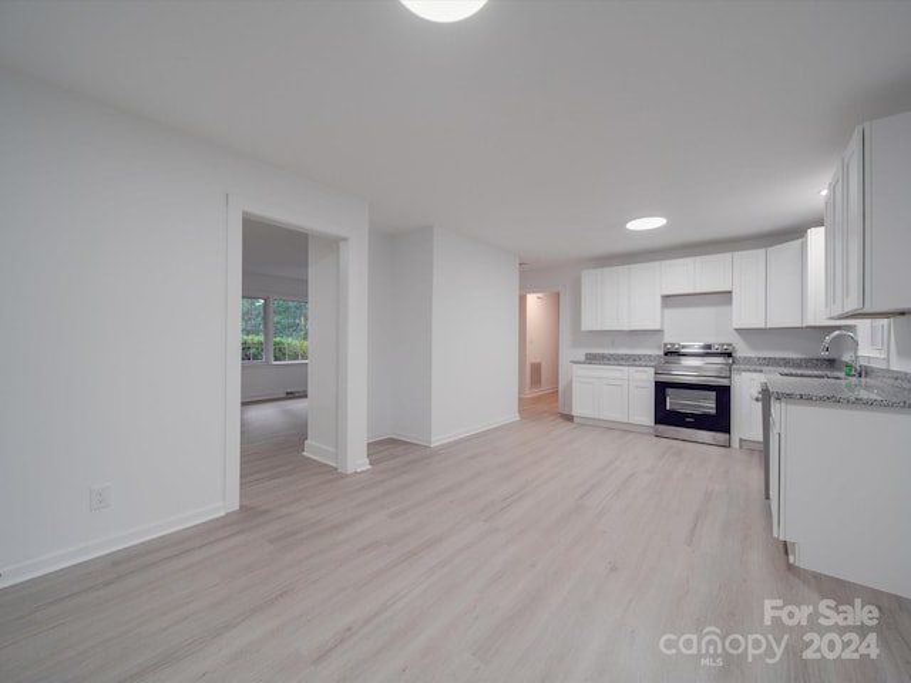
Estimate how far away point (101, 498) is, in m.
2.06
